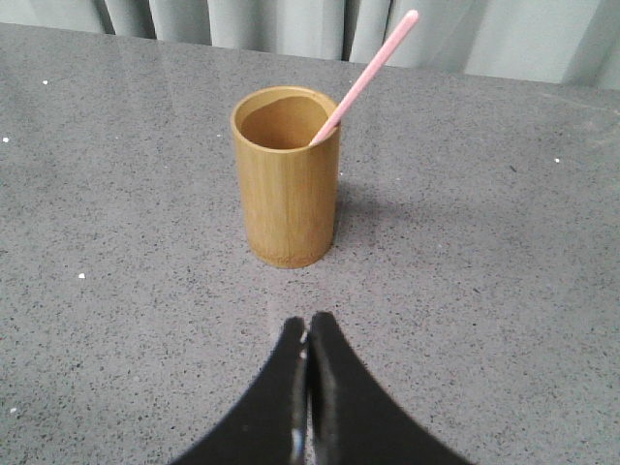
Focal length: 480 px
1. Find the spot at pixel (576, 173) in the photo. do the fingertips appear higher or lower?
The fingertips are lower in the photo.
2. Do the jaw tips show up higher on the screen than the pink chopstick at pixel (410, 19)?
No.
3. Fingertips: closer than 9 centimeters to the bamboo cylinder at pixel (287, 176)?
no
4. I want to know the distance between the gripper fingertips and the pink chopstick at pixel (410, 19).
About 0.218 meters from the pink chopstick at pixel (410, 19).
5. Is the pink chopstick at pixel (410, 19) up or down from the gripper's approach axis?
In the gripper's frame, pointing straight at the pink chopstick at pixel (410, 19) requires the gripper to move up.
